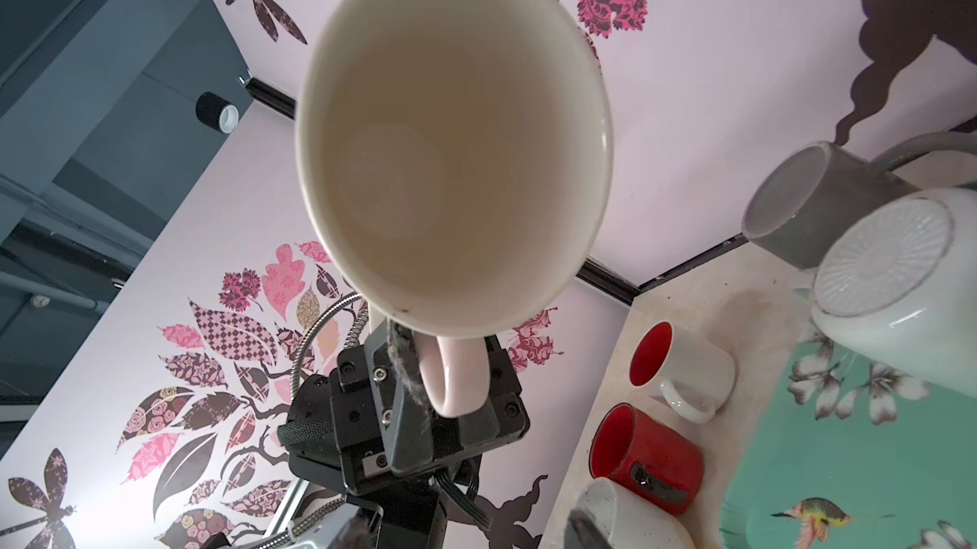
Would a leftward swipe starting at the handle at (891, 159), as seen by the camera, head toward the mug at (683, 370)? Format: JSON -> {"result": "yes"}
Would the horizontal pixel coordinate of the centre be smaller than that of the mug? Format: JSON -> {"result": "yes"}
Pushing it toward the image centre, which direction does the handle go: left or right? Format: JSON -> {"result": "left"}
